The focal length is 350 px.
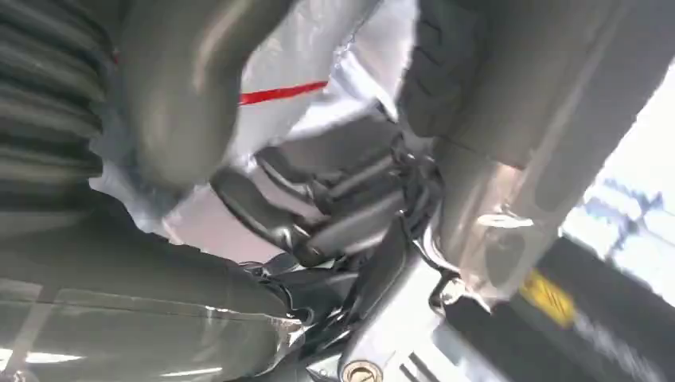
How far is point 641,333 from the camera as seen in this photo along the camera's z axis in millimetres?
249

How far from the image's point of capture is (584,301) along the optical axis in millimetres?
268

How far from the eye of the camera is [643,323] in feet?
0.826

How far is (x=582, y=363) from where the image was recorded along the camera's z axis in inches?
9.57

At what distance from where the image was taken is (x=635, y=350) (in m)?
0.242

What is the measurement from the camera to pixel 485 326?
0.267 meters

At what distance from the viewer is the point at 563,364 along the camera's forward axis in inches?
9.61

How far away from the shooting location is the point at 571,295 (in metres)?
0.272
